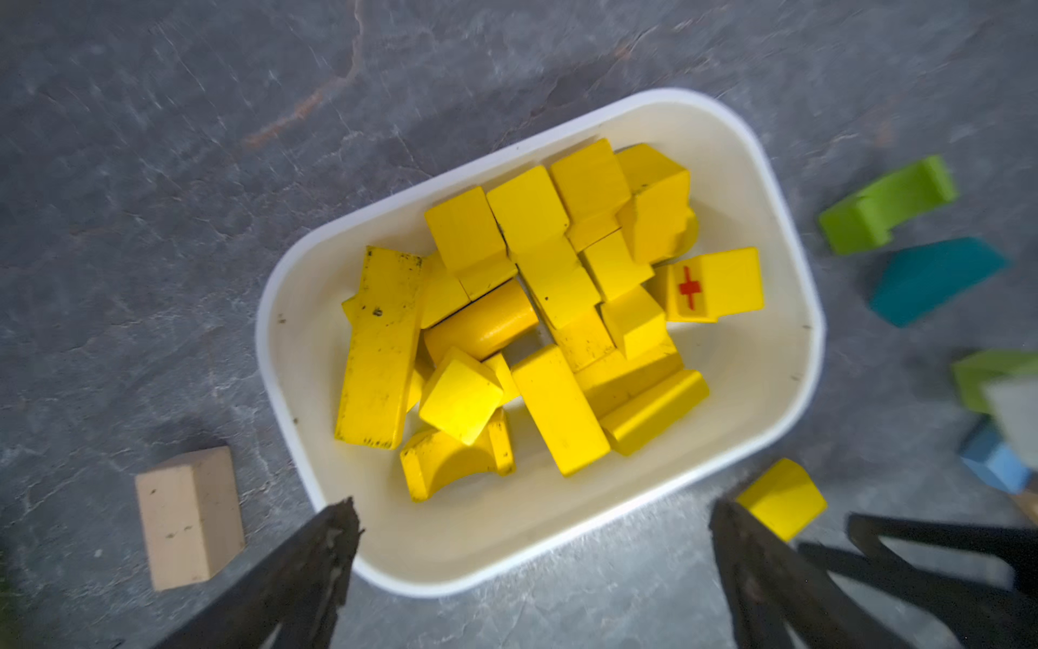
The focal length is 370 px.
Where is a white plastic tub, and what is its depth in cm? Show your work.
Pixel: (434, 546)
Endpoints: (290, 451), (796, 235)
Size in the image = sqrt((796 - 290)**2 + (451 - 235)**2) = 550 px
Actual size ~ 24.7 cm
Distance = focal length * actual size / size in the image = 370 * 24.7 / 550 = 16.6 cm
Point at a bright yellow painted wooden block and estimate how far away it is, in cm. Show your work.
Pixel: (384, 341)
Endpoints: (350, 343), (415, 353)
Size in the image = sqrt((415 - 350)**2 + (353 - 343)**2) = 66 px
Actual size ~ 3.2 cm
Distance = focal length * actual size / size in the image = 370 * 3.2 / 66 = 17.9 cm
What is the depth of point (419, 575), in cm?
16.5
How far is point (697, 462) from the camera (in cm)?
17.1
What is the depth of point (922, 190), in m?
0.218
